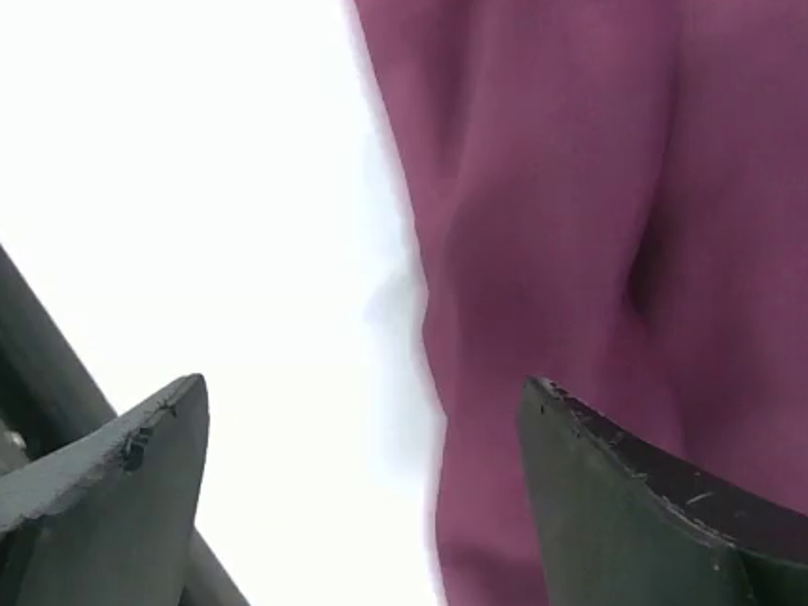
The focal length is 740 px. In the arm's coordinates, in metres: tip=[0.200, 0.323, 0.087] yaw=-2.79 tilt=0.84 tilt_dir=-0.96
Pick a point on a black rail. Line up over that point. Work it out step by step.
Black rail: pixel (12, 298)
Going straight down, the gripper lands at: (437, 332)
Offset right in the image: about -0.159 m
Offset up in the image: about 0.008 m
Image right, in the arm's axes = (cos(yaw), sin(yaw)) = (cos(-2.79), sin(-2.79)) = (-0.939, -0.344)
Image up, in the arm's axes = (-sin(yaw), cos(yaw)) = (0.344, -0.939)
Move = offset right * image right + offset up * image up = -0.159 * (-0.939, -0.344) + 0.008 * (0.344, -0.939) = (0.152, 0.047) m
New position = tip + move = (0.200, 0.323) + (0.152, 0.047) = (0.352, 0.370) m
Length of the move = sqrt(0.152^2 + 0.047^2) = 0.159 m
Lined up before the move (within 0.02 m)? 0.159 >= 0.02, so no
